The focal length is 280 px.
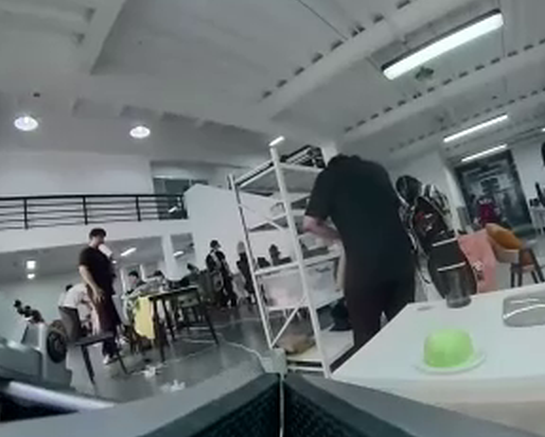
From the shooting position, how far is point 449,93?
347.8cm

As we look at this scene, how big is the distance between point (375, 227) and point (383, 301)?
43.6cm

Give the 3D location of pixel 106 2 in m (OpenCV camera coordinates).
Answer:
(-1.021, -1.323, 1.393)

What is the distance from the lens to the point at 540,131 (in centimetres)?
398.9

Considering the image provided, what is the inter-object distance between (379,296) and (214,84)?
252.2cm

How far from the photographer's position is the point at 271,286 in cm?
258.7

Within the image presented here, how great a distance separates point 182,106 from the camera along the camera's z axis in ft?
8.668

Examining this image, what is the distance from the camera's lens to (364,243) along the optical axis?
1.563 m

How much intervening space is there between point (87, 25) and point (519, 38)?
4418 millimetres

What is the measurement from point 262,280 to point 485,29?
3052 millimetres

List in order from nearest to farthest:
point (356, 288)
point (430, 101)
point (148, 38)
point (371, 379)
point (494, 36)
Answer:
point (371, 379) → point (356, 288) → point (148, 38) → point (494, 36) → point (430, 101)

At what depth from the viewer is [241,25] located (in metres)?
2.093

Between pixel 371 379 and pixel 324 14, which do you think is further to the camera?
pixel 324 14

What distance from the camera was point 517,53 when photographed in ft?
8.986

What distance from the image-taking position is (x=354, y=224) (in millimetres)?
1599

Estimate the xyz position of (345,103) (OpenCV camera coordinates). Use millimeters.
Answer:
(988, -1596, 3724)

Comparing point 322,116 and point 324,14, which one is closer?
point 324,14

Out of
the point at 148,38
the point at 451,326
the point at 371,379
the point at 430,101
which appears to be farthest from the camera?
the point at 430,101

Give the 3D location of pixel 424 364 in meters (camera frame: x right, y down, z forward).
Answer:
(0.314, 0.302, 0.506)

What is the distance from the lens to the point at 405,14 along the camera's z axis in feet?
6.650

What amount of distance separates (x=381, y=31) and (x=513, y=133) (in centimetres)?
412.1

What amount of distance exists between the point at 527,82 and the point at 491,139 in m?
1.302

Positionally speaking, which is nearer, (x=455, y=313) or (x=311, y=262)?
(x=455, y=313)
